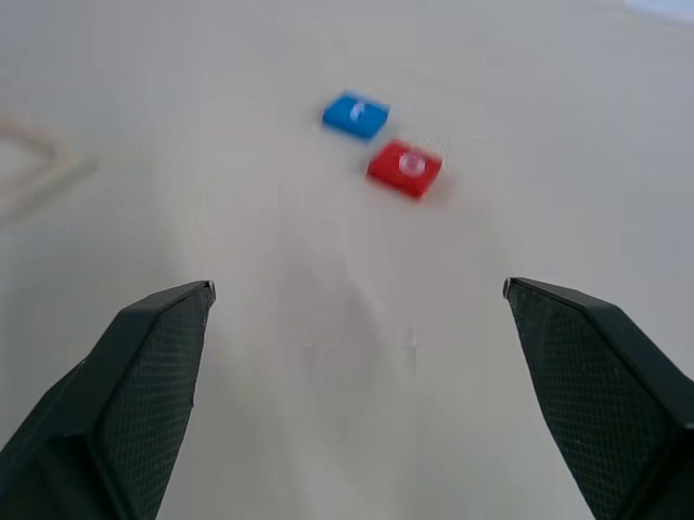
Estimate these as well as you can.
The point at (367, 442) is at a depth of 0.152 m.
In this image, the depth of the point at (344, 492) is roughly 0.140 m.
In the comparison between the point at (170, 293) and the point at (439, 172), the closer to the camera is the point at (170, 293).
